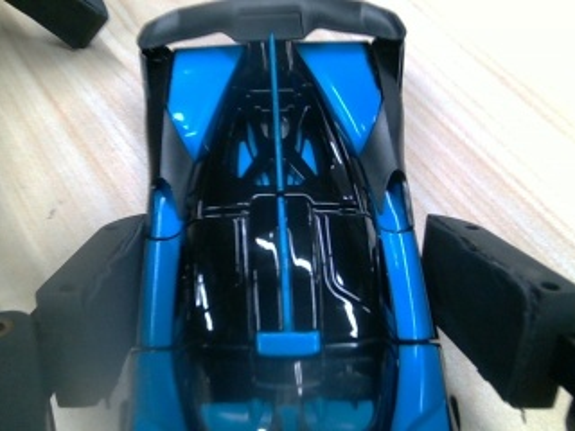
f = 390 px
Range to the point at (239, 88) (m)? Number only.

0.091

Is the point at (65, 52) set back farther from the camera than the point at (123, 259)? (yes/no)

Yes.

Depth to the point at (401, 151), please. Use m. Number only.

0.090

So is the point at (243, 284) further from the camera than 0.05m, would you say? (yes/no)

Yes.

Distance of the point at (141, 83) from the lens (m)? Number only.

0.133

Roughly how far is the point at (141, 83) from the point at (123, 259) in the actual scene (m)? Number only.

0.086

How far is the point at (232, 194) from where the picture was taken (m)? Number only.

0.083

